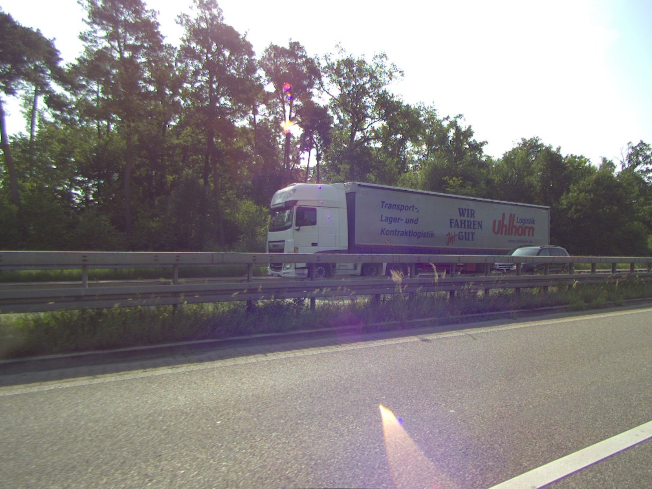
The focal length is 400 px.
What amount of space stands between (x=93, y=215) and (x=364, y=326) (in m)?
29.2

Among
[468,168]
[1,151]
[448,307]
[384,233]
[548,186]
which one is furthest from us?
[548,186]

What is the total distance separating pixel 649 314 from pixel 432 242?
982 cm

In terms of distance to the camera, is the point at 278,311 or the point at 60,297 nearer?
the point at 60,297

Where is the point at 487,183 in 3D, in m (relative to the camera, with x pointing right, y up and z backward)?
(22.32, 8.03, -54.72)

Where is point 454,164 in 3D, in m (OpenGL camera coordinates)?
(20.68, 12.29, -63.80)

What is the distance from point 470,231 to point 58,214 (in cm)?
2851

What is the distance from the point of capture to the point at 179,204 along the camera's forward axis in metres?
32.7

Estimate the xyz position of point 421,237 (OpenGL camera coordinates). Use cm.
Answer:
(439, 30, -1829)

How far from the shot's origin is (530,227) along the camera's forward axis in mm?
22306

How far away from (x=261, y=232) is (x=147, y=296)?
29831mm

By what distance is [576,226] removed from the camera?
2245 inches

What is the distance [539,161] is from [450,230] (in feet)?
181

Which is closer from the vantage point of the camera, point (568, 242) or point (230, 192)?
point (230, 192)

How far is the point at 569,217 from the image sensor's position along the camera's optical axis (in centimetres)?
5566

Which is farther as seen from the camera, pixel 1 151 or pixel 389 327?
pixel 1 151

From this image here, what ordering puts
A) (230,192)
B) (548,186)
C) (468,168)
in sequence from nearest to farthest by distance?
(230,192) → (468,168) → (548,186)

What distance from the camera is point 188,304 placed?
741 cm

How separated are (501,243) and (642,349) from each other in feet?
51.1

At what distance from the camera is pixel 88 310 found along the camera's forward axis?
5.97 metres

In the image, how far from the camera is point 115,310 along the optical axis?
21.1 feet

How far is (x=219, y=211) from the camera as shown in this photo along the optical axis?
35.4 m

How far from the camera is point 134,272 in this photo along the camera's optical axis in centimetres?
1829
